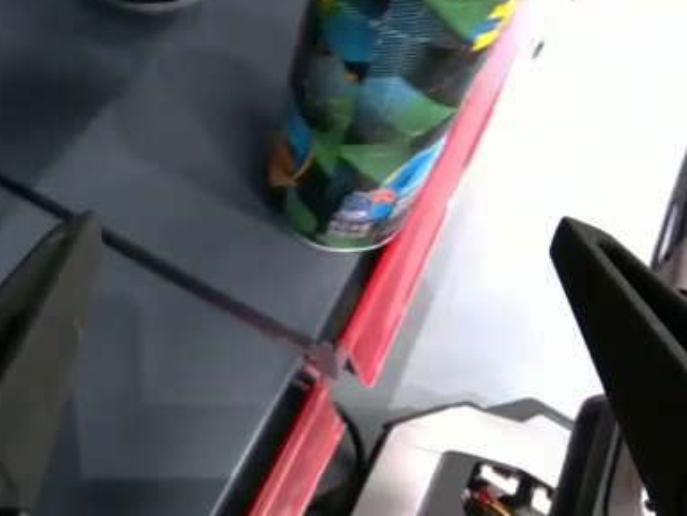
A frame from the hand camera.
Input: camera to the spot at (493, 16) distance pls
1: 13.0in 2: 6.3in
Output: 2: 6.3in
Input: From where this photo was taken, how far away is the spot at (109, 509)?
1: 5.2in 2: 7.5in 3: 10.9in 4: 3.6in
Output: 2: 7.5in
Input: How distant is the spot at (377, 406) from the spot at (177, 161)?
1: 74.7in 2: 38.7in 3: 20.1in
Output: 2: 38.7in
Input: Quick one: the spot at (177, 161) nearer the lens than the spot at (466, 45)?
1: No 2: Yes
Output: 1: No
